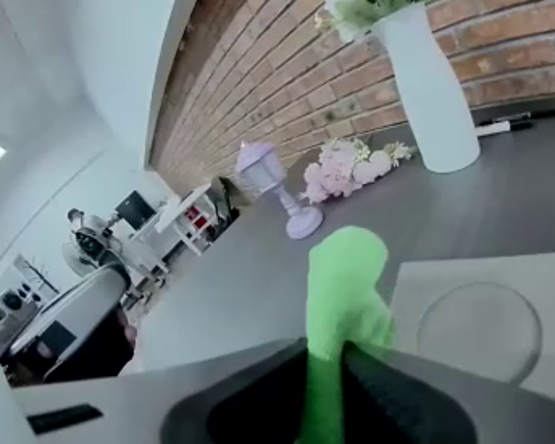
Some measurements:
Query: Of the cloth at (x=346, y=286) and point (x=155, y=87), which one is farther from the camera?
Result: Point (x=155, y=87).
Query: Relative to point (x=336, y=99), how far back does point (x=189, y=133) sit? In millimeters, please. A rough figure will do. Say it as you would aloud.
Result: One thousand twenty-five millimetres.
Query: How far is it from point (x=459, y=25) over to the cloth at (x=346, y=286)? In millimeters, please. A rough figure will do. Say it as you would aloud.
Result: Five hundred thirty-eight millimetres.
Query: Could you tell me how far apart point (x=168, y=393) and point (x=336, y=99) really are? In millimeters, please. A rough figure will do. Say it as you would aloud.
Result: Seven hundred forty-six millimetres.
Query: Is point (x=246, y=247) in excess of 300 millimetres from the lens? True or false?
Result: True.
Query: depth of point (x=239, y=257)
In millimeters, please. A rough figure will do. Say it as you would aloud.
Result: Five hundred forty-six millimetres.
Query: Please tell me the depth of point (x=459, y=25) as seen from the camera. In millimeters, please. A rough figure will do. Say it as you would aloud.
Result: Three hundred one millimetres.
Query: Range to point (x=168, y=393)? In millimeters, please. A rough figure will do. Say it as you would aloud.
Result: Fifty-one millimetres.
